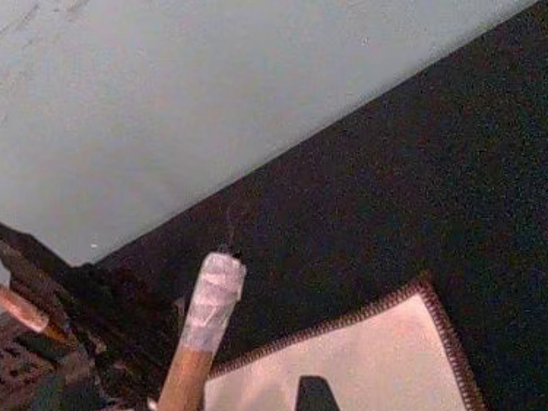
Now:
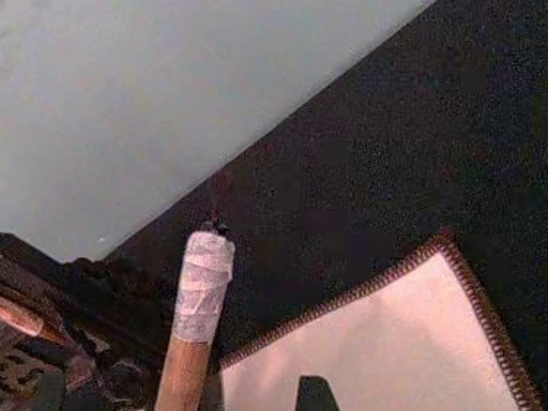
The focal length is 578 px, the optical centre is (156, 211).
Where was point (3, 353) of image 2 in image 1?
[2, 345]
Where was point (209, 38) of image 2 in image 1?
[224, 70]
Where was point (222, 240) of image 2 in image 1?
[237, 263]
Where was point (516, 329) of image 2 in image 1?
[480, 370]
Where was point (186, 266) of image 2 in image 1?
[201, 283]
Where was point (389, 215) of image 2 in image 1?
[375, 255]
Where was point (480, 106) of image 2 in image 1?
[466, 165]
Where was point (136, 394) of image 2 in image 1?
[127, 395]
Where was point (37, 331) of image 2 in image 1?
[42, 327]
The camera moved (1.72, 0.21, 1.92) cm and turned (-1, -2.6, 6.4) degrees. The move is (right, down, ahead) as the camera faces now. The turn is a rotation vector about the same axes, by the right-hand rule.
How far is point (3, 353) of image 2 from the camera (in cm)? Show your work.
Same point in image 1: (2, 345)
Lens distortion: small
Corrected for the turn = (2, 345) rotated by (1, 2.6, -6.4) degrees = (45, 348)
Disparity in x = 45 - 3 = 42 px
Pixels from centre = 45 - 156 = -111 px
Depth = (focal length * move right - pixels from centre * move ahead) / disparity = (578 * 1.72 - (-111) * 1.92) / 42 = (994.16 - (-213.12)) / 42 = 1207.28 / 42 = 28.7 cm
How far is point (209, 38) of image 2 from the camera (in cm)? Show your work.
Same point in image 1: (224, 70)
Lens distortion: small
Corrected for the turn = (224, 70) rotated by (1, 2.6, -6.4) degrees = (234, 50)
Disparity in x = 234 - 209 = 25 px
Pixels from centre = 234 - 156 = 78 px
Depth = (focal length * move right - pixels from centre * move ahead) / disparity = (578 * 1.72 - 78 * 1.92) / 25 = (994.16 - 149.76) / 25 = 844.4 / 25 = 33.8 cm
